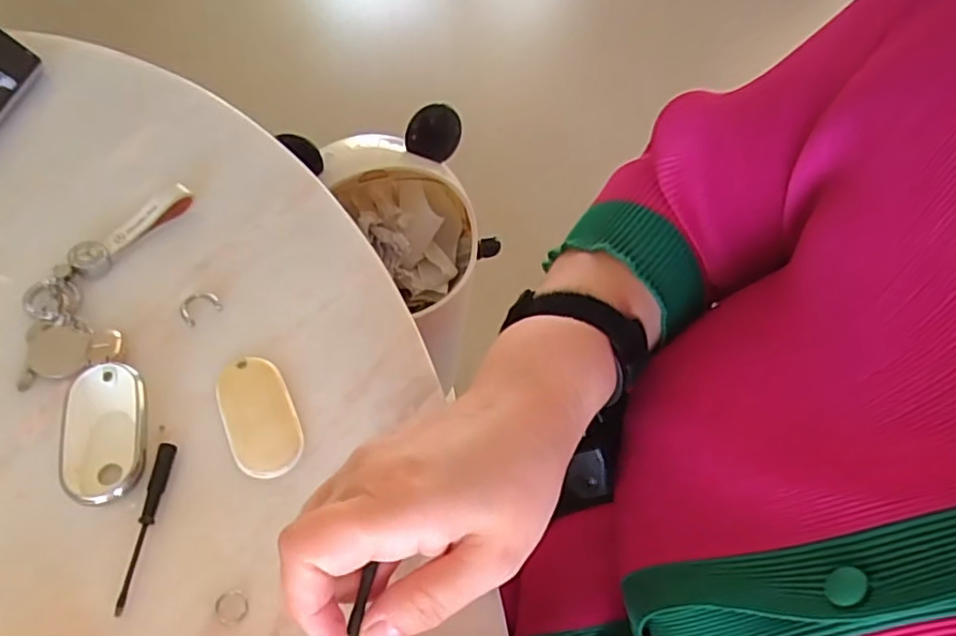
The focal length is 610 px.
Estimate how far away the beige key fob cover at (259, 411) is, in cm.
34.7
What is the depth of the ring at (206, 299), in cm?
38.9
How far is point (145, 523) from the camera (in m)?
0.309
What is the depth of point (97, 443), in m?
0.327
